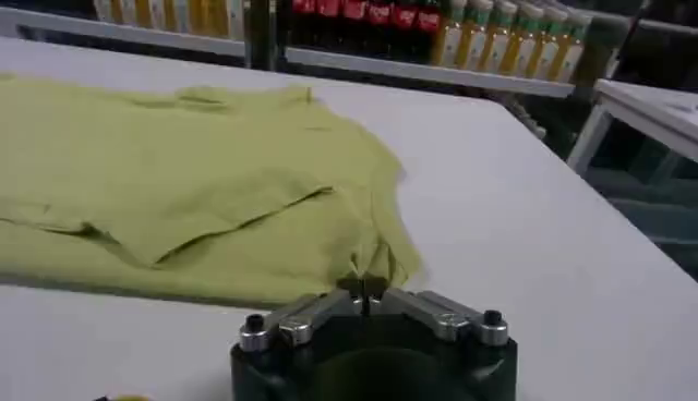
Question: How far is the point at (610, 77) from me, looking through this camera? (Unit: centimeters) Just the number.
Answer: 98.9

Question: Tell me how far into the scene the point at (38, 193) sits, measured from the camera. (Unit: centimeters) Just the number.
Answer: 26.3

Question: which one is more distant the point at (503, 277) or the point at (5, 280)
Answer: point at (503, 277)

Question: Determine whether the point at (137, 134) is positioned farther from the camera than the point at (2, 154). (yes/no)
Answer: Yes

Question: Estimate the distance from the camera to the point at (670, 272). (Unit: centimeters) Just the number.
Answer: 28.9

